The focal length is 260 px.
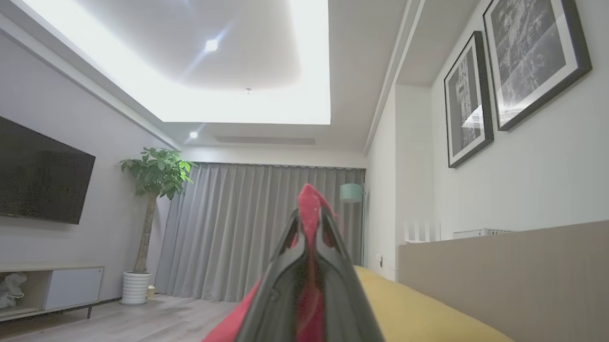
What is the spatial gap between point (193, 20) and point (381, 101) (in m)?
1.79

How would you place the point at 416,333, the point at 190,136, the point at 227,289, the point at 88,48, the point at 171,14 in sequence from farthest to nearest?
the point at 190,136
the point at 227,289
the point at 88,48
the point at 171,14
the point at 416,333

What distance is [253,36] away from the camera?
2308 mm

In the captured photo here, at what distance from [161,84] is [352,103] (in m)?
2.23

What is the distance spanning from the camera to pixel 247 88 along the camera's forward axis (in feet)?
9.94

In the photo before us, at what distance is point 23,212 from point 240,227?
2.39 m

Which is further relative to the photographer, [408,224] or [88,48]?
[88,48]

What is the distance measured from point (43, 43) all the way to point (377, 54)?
2951mm

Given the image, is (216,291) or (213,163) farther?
(213,163)

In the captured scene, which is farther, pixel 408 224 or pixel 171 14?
pixel 171 14

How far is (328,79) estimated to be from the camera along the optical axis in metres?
2.63

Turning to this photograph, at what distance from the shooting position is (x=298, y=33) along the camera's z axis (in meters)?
2.21

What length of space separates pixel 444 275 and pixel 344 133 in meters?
2.82

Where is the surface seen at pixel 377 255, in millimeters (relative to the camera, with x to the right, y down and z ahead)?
(695, 801, 2418)

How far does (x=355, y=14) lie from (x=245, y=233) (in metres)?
3.14

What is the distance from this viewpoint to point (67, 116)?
2.59 meters

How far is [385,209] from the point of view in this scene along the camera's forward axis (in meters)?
2.23

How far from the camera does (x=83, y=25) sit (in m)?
2.38

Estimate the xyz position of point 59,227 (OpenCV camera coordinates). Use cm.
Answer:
(-236.4, 54.3, 244.9)

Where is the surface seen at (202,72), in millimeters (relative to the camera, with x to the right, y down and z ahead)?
(-1078, -1041, 2874)

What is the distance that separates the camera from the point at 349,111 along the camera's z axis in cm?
307.4

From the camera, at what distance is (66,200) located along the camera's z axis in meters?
2.45

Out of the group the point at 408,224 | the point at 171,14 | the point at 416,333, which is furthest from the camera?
the point at 171,14
